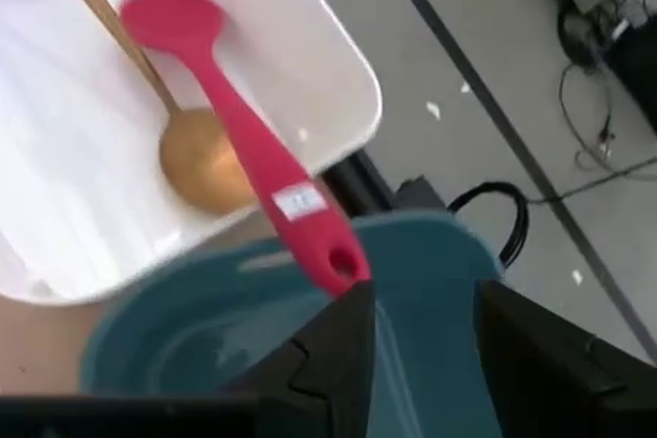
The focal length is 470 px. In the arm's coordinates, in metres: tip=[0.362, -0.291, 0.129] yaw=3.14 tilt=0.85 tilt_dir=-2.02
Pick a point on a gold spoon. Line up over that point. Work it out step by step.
Gold spoon: pixel (193, 149)
Spot straight below the gripper: (284, 352)
Error right in the picture ≈ -0.052 m
Error up in the picture ≈ 0.075 m
Picture right, in the arm's axes = (cos(yaw), sin(yaw)) = (cos(3.14), sin(3.14)) = (-1.000, 0.002)
Picture up, in the arm's axes = (-sin(yaw), cos(yaw)) = (-0.002, -1.000)
Move = error right × picture right + error up × picture up = -0.052 × (-1.000, 0.002) + 0.075 × (-0.002, -1.000) = (0.052, -0.075) m
Target = tip + move = (0.362, -0.291) + (0.052, -0.075) = (0.414, -0.366) m
Length of the move = √(0.052² + (-0.075)²) = 0.091 m
Lined up before the move (within 0.02 m)? 0.091 ≥ 0.02, so no
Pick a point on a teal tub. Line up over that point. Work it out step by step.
Teal tub: pixel (244, 316)
Spot straight below the gripper: (284, 352)
Error right in the picture ≈ -0.020 m
Error up in the picture ≈ 0.013 m
Picture right, in the arm's axes = (cos(yaw), sin(yaw)) = (cos(3.14), sin(3.14)) = (-1.000, 0.002)
Picture up, in the arm's axes = (-sin(yaw), cos(yaw)) = (-0.002, -1.000)
Move = error right × picture right + error up × picture up = -0.020 × (-1.000, 0.002) + 0.013 × (-0.002, -1.000) = (0.020, -0.013) m
Target = tip + move = (0.362, -0.291) + (0.020, -0.013) = (0.382, -0.304) m
Length of the move = √(0.020² + (-0.013)²) = 0.024 m
Lined up before the move (within 0.02 m)? 0.024 ≥ 0.02, so no
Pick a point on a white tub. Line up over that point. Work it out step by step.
White tub: pixel (332, 76)
Spot straight below the gripper: (284, 352)
Error right in the picture ≈ -0.006 m (as if seen from straight overhead; perspective puts the point's pixel right of the landing spot)
Error up in the picture ≈ 0.100 m
Picture right, in the arm's axes = (cos(yaw), sin(yaw)) = (cos(3.14), sin(3.14)) = (-1.000, 0.002)
Picture up, in the arm's axes = (-sin(yaw), cos(yaw)) = (-0.002, -1.000)
Move = error right × picture right + error up × picture up = -0.006 × (-1.000, 0.002) + 0.100 × (-0.002, -1.000) = (0.006, -0.100) m
Target = tip + move = (0.362, -0.291) + (0.006, -0.100) = (0.368, -0.391) m
Length of the move = √(0.006² + (-0.100)²) = 0.100 m
Lined up before the move (within 0.02 m)? 0.100 ≥ 0.02, so no
